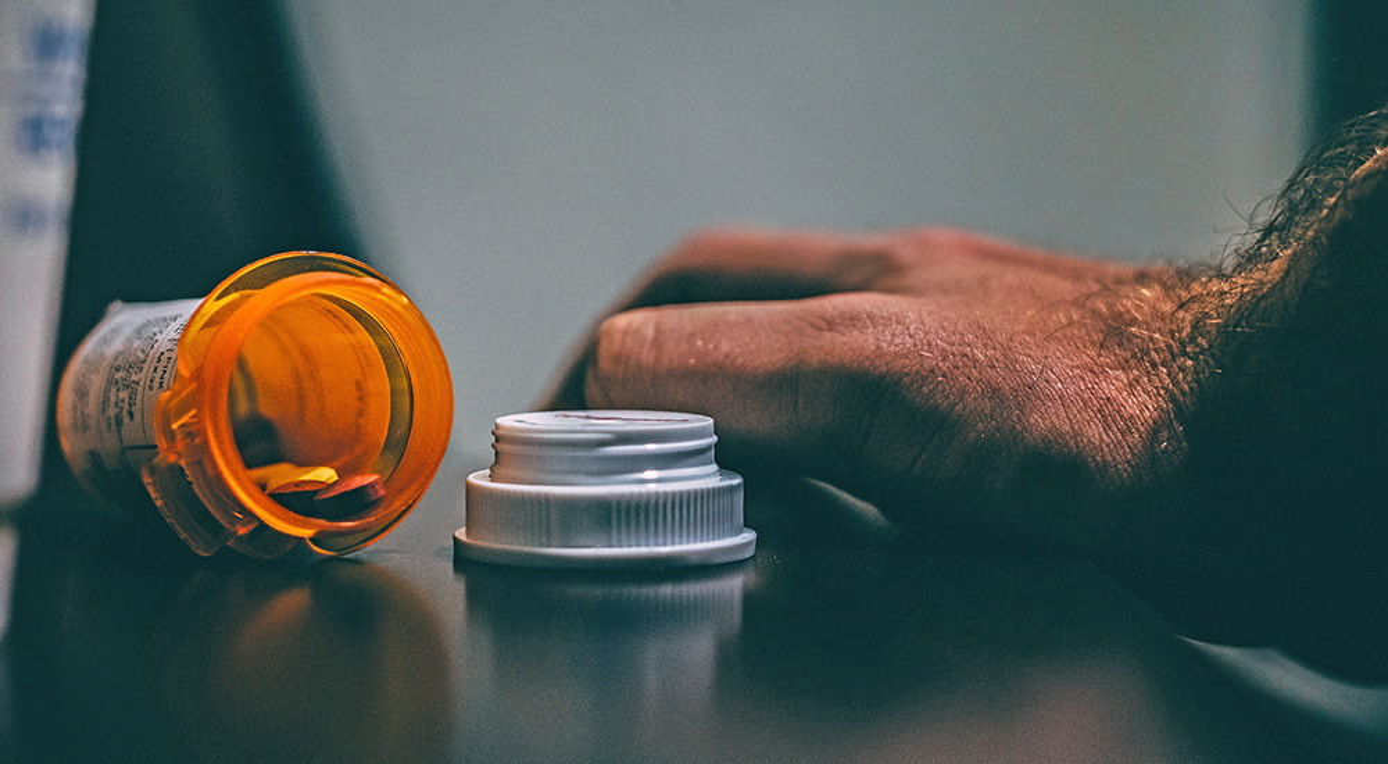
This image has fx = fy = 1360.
what depth is the white plastic bottle cap at
Roughly 0.175 metres
In three-dimensional space, how far apart are the white plastic bottle cap at (604,495) and the white prescription label at (120,392)?
Roughly 0.069 metres
Tell me how far into the scene the white prescription label at (120,392) sits, measured from the camera.
Roughly 0.186 metres
Which is the more distant of the point at (0,127) and the point at (1180,584)?
The point at (0,127)
Can you tell if the point at (654,561) is more than 0.07 metres away from the camera? Write 1 for yes and 0 for no.
1
Depth estimate for the point at (1236,364), please.
Roughly 0.176 metres
So how far is the point at (0,127) from the point at (1180,584)?
Roughly 0.176 metres
